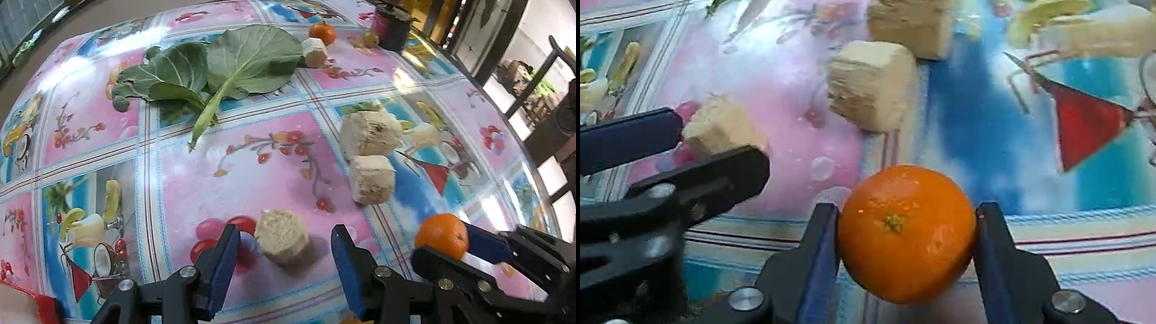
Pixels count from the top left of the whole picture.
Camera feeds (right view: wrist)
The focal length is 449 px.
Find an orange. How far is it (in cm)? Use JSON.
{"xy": [906, 233], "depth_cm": 9.7}
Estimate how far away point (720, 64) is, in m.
0.206
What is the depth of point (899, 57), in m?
0.139
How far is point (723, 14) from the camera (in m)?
0.228
